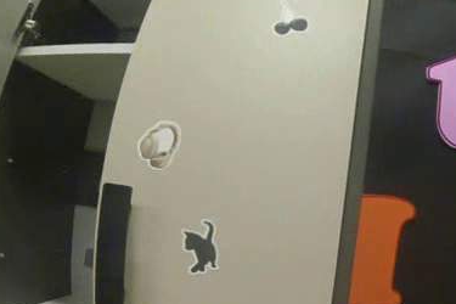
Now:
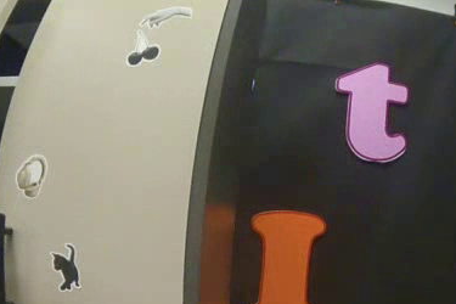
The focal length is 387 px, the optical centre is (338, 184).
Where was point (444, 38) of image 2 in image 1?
out of view
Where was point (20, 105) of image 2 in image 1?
[140, 71]
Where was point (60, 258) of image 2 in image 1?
[193, 236]
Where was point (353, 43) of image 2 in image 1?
[441, 33]
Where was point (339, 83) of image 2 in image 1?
[430, 72]
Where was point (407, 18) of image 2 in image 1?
out of view
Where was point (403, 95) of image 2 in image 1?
out of view
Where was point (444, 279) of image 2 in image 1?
out of view
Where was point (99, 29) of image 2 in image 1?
out of view
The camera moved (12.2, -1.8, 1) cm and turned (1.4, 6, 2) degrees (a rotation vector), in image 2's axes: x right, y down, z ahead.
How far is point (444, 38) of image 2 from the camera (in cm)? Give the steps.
Match in image 1: out of view, so can't triangulate
Estimated depth ≈ 111.5 cm
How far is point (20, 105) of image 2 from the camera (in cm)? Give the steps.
Match in image 1: (140, 71)
Lens distortion: too large to triangulate
Estimated depth ≈ 33.9 cm
